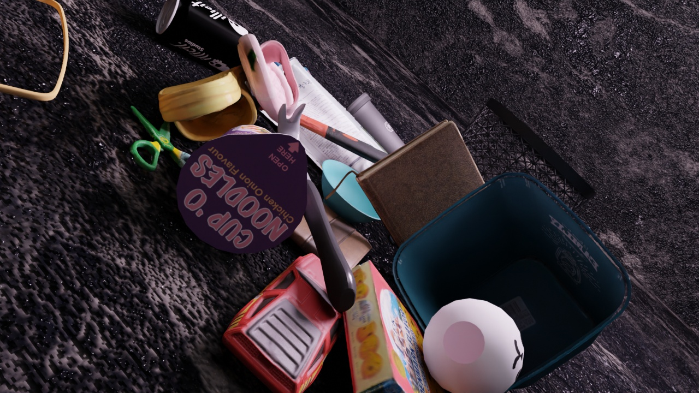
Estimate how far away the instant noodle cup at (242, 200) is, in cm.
52.9
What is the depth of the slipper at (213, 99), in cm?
59.9
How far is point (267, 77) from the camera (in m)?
0.63
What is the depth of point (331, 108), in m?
0.83
